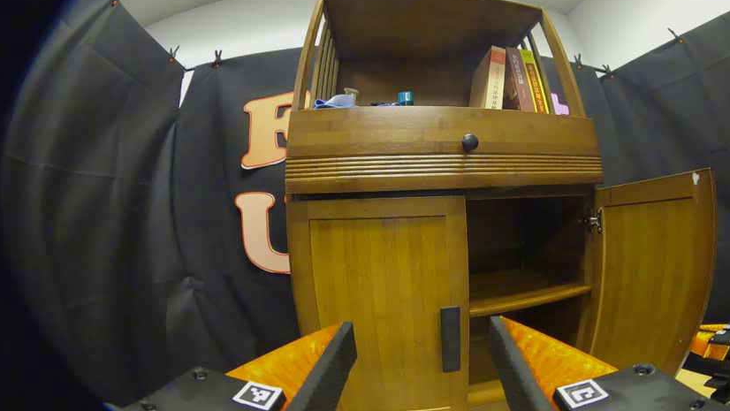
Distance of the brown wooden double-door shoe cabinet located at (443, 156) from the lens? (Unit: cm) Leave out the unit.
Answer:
40.7
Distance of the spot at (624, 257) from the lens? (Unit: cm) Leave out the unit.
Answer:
31.3
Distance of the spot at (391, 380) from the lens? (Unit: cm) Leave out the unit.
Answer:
41.4
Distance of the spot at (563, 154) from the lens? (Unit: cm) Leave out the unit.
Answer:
39.1
